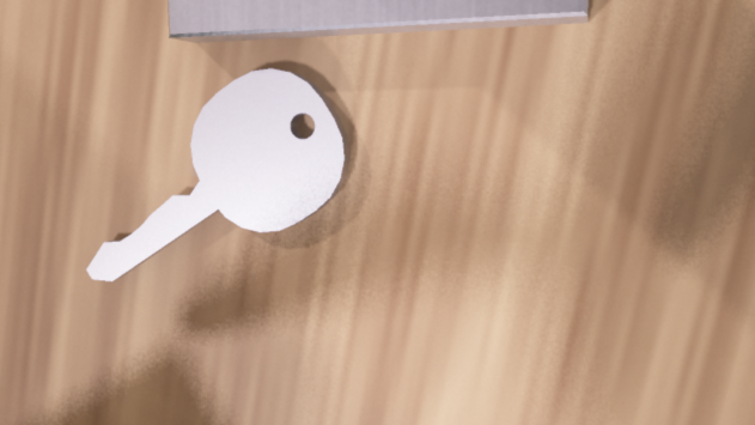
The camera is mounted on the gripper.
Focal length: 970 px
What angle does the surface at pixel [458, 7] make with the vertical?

90 deg

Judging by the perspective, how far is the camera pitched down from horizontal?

77 deg

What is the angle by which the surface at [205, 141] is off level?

0 deg

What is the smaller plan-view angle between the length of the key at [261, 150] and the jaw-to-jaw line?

34 deg

